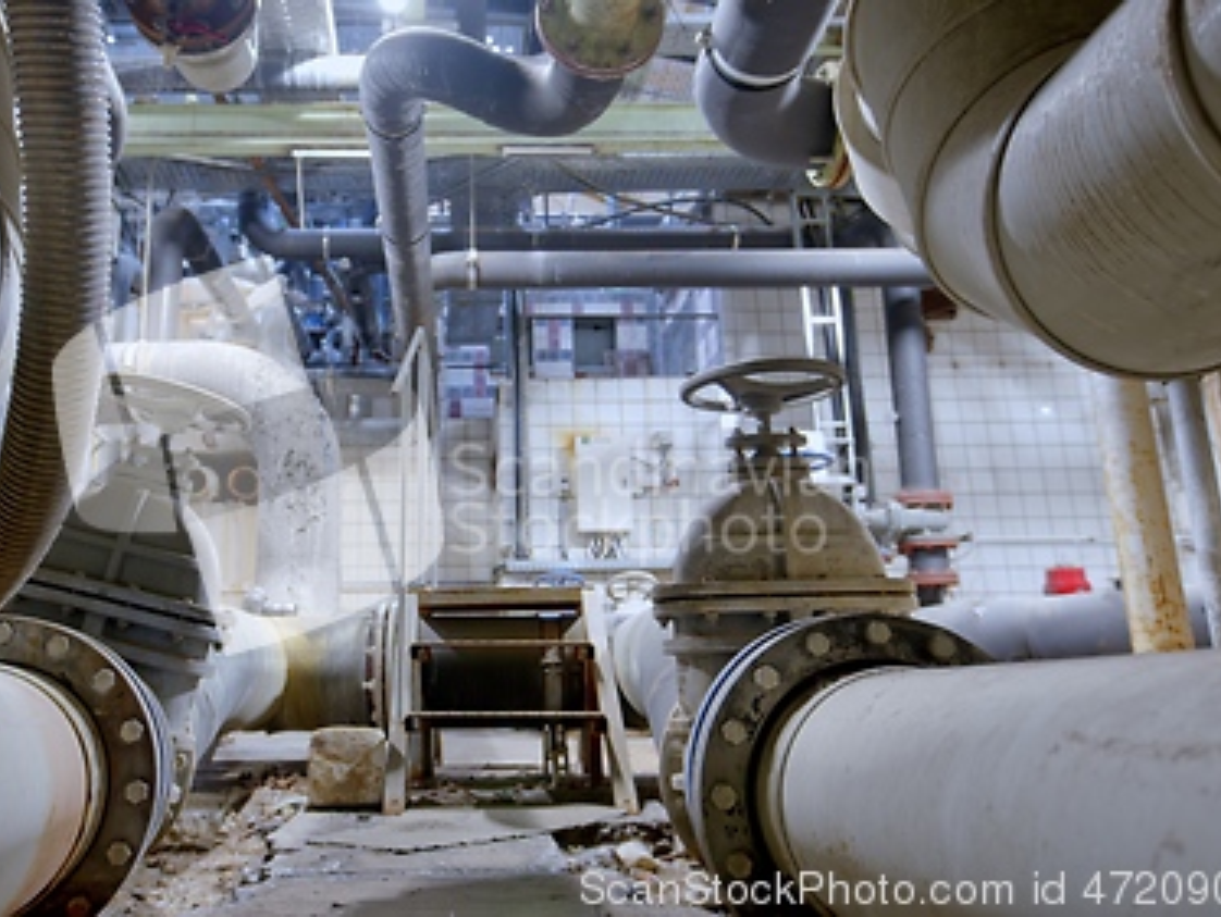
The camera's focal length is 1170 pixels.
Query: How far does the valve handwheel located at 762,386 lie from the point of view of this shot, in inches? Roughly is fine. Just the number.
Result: 125
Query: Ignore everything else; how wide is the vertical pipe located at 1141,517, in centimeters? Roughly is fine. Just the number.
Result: 19
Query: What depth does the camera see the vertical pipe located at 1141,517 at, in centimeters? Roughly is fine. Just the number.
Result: 423
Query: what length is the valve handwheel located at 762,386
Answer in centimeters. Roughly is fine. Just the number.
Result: 44
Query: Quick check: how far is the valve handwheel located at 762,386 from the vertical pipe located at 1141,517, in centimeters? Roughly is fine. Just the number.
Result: 201
